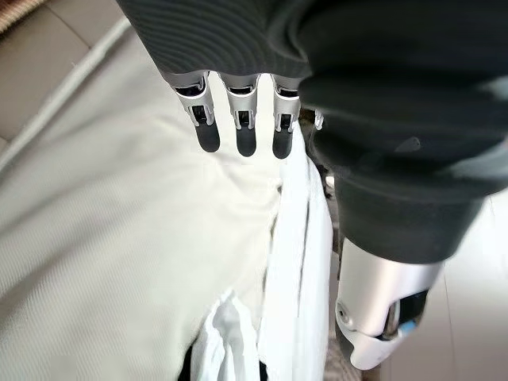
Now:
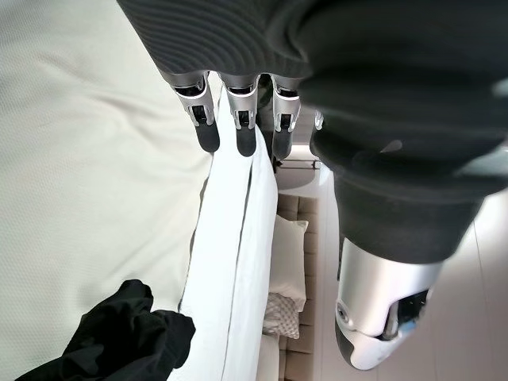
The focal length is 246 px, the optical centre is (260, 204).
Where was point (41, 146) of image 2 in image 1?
[160, 195]
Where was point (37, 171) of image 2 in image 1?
[157, 217]
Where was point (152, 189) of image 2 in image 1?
[236, 229]
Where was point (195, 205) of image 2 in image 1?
[266, 244]
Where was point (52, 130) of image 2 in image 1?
[168, 180]
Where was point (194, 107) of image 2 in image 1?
on the gripper
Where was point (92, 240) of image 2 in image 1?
[193, 281]
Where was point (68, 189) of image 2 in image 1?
[178, 232]
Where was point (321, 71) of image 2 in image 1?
on the gripper
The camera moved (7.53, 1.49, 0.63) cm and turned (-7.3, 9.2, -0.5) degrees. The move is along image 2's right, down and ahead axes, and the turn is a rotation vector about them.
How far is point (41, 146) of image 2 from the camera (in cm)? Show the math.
In image 1: (160, 195)
Lens distortion: small
Corrected for the turn = (160, 195) rotated by (7.3, -9.2, 0.5) degrees = (109, 160)
Disparity in x = 109 − 41 = 68 px
Pixels from centre = 109 − 260 = -151 px
Depth = (focal length × move right − pixels from centre × move ahead) / disparity = (246 × 7.53 − (-151) × 0.63) / 68 = (1852.38 − (-95.13)) / 68 = 1947.51 / 68 = 28.6 cm
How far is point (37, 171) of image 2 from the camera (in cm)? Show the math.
In image 1: (157, 217)
Lens distortion: small
Corrected for the turn = (157, 217) rotated by (7.3, -9.2, 0.5) degrees = (107, 184)
Disparity in x = 107 − 37 = 70 px
Pixels from centre = 107 − 260 = -153 px
Depth = (focal length × move right − pixels from centre × move ahead) / disparity = (246 × 7.53 − (-153) × 0.63) / 70 = (1852.38 − (-96.39)) / 70 = 1948.77 / 70 = 27.8 cm
